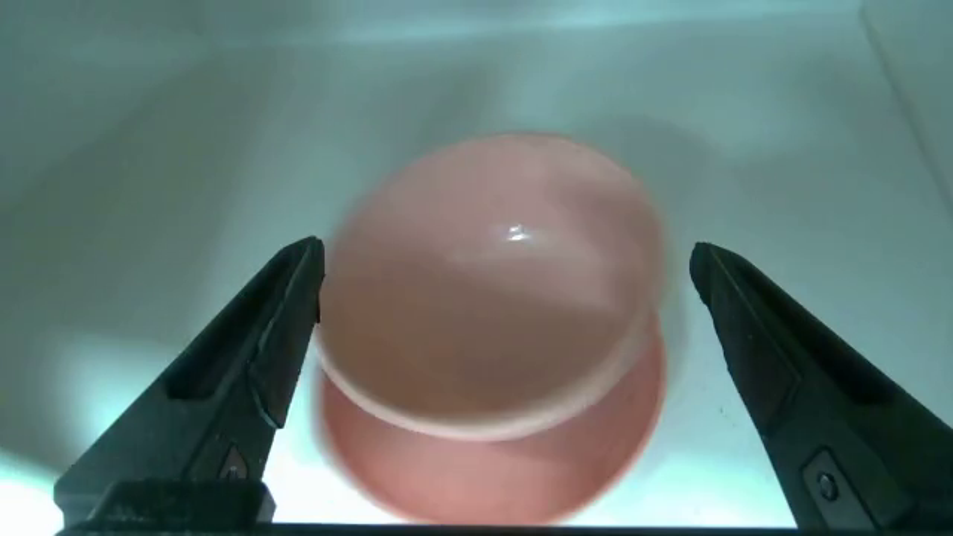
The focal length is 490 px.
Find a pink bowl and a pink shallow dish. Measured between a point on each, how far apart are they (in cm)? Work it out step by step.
Pink bowl: pixel (492, 291), depth ~ 25.2 cm
Pink shallow dish: pixel (538, 493), depth ~ 20.6 cm
Offset across the image ~ 8.6 cm
Depth offset = 25.2 - 20.6 = 4.6 cm
Distance = sqrt(offset across the image**2 + depth offset**2) = sqrt(8.6**2 + 4.6**2) = 9.8 cm
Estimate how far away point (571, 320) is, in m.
0.238
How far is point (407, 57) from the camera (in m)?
0.482
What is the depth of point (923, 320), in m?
0.246
